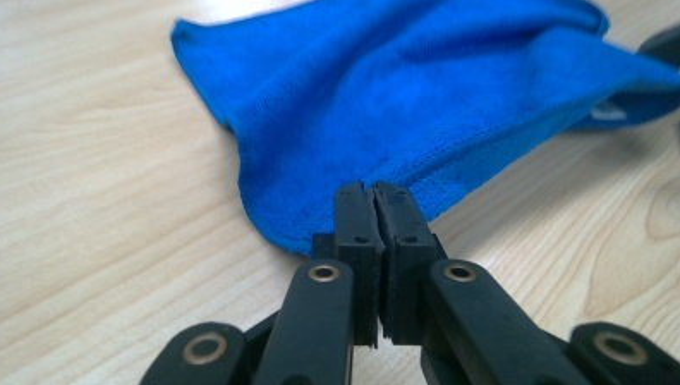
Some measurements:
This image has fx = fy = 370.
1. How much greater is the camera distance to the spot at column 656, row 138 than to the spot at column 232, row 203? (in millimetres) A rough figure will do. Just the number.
37
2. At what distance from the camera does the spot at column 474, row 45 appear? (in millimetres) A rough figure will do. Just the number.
252
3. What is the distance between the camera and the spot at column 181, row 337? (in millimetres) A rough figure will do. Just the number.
60
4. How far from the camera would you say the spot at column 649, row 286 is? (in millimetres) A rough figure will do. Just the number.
156
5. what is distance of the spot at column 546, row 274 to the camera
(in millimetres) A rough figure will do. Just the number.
157
